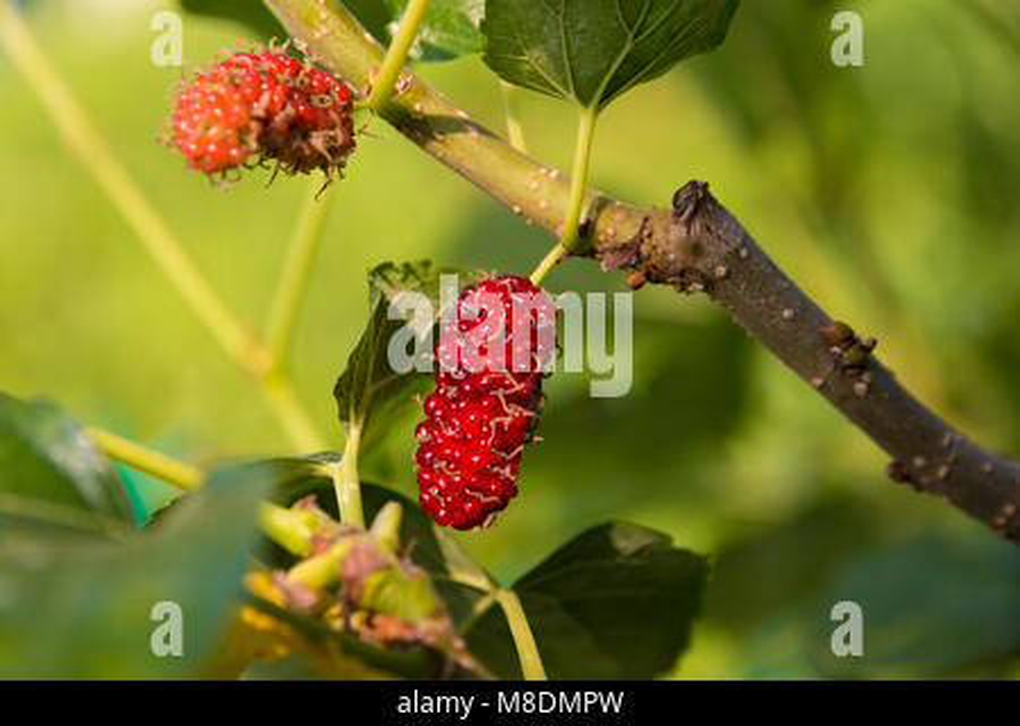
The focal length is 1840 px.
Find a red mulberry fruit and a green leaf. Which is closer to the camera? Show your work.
Red mulberry fruit: at (483, 400), depth: about 17.7 cm
Green leaf: at (604, 606), depth: about 19.9 cm
Depths: 17.7 < 19.9
Answer: red mulberry fruit
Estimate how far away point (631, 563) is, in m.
0.20
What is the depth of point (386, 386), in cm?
18.7
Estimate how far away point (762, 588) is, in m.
0.27
